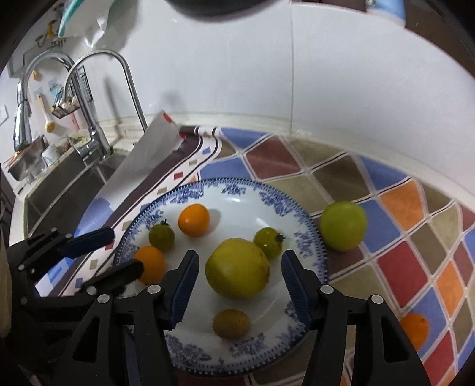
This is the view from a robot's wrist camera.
In this image, is the large yellow-green fruit located at (x=237, y=268) narrower than 10 centimeters? (Y/N)
Y
How much distance separates the camera from the large yellow-green fruit located at (x=237, y=268) in centimeters? Digits only.
12.0
I need the actual distance from the pale green round fruit located at (x=343, y=226) to the large yellow-green fruit located at (x=237, y=268), not the on-screen one. (in centimeters) Digits only.
9.9
Which one is farther, camera-wise: the blue-and-white plate or the small brownish round fruit located at (x=232, y=324)?
blue-and-white plate
How far does the pale green round fruit located at (x=343, y=226) lie from the point of view of this shot in centimeters? Digits only.
14.4
